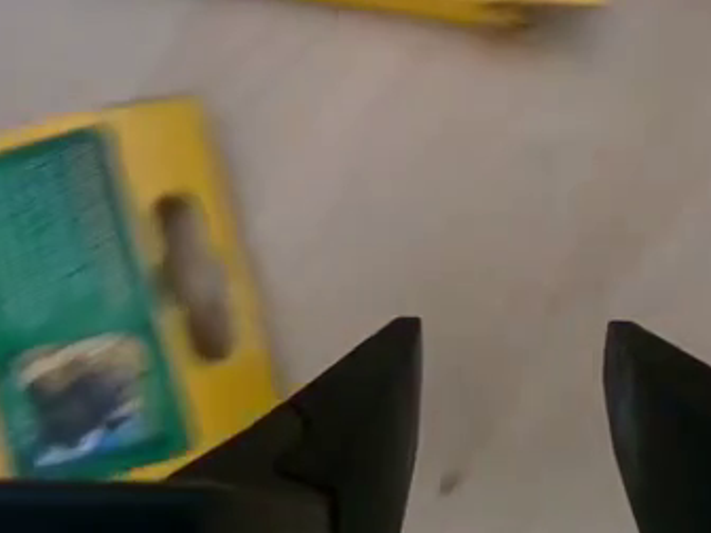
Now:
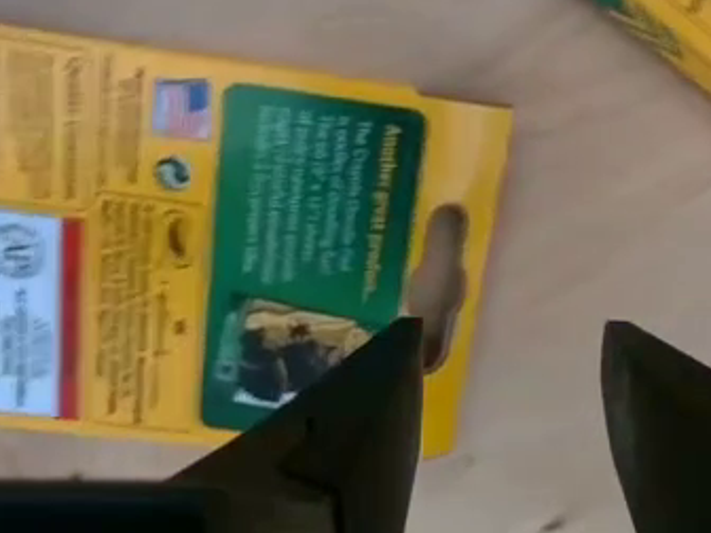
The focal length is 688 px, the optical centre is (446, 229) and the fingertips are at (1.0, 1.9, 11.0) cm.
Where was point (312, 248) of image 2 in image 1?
[57, 279]
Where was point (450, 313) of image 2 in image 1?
[220, 294]
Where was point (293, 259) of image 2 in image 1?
[43, 297]
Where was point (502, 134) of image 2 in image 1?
[189, 116]
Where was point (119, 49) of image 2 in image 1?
out of view
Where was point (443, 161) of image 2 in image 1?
[141, 159]
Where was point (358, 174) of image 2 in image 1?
[72, 198]
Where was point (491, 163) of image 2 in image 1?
[190, 144]
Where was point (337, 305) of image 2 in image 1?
[100, 324]
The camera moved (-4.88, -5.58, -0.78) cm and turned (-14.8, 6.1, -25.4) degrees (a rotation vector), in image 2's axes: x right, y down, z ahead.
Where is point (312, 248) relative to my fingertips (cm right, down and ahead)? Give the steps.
Match in image 1: (57, 279)
Lens distortion: small
Corrected for the turn = (57, 279) rotated by (14.8, -6.1, 25.4) degrees = (-7, -110)
Parallax in y = -110 - 248 = -358 px
Pixels from centre = -110 - 229 = -339 px
Depth = (focal length * move down - pixels from centre * move ahead) / parallax = (688 * (-5.58) - (-339) * (-0.78)) / (-358) = (-3839.04 - 264.42) / (-358) = -4103.46 / (-358) = 11.5 cm
Right of the camera = (x - centre x) * depth / focal length = (312 - 446) * 11.5 / 688 = -2.2 cm
Down from the camera = (y - centre y) * depth / focal length = (248 - 229) * 11.5 / 688 = 0.3 cm
From the fingertips = (right, down, depth) - fingertips = (-2.2, 0.3, 11.5) - (1.0, 1.9, 11.0) = (-3.2, -1.6, 0.5) cm
Between the fingers? maybe
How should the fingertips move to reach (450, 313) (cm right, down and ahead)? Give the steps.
Match in image 1: (220, 294)
Lens distortion: small
Corrected for the turn = (220, 294) rotated by (14.8, -6.1, 25.4) degrees = (164, -9)
Parallax in y = -9 - 313 = -322 px
Pixels from centre = -9 - 229 = -238 px
Depth = (focal length * move down - pixels from centre * move ahead) / parallax = (688 * (-5.58) - (-238) * (-0.78)) / (-322) = (-3839.04 - 185.64) / (-322) = -4024.68 / (-322) = 12.5 cm
Right of the camera = (x - centre x) * depth / focal length = (450 - 446) * 12.5 / 688 = 0.1 cm
Down from the camera = (y - centre y) * depth / focal length = (313 - 229) * 12.5 / 688 = 1.5 cm
From the fingertips = (right, down, depth) - fingertips = (0.1, 1.5, 12.5) - (1.0, 1.9, 11.0) = (-0.9, -0.4, 1.5) cm
Between the fingers? no
